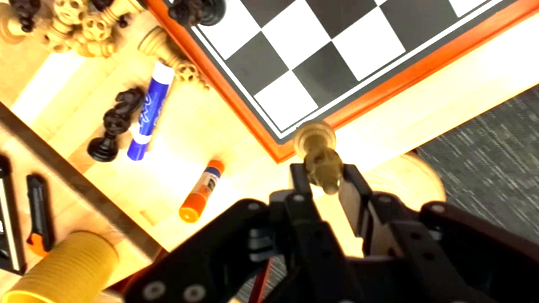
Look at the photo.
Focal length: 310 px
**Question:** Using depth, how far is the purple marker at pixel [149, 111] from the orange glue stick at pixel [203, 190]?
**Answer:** Roughly 9.4 centimeters

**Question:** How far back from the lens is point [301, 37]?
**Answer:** Roughly 24.3 centimeters

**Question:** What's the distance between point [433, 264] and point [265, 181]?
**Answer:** Roughly 25.8 centimeters

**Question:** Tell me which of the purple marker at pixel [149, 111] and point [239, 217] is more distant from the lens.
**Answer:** The purple marker at pixel [149, 111]

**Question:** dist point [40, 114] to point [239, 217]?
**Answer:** Roughly 34.5 centimeters

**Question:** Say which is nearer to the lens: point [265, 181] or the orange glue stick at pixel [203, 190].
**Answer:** The orange glue stick at pixel [203, 190]

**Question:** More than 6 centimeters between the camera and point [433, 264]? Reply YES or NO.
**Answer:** YES

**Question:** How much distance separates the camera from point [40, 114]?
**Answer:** Roughly 34.5 centimeters

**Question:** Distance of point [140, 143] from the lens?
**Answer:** Roughly 32.2 centimeters

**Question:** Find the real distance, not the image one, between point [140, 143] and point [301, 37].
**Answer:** Roughly 19.6 centimeters

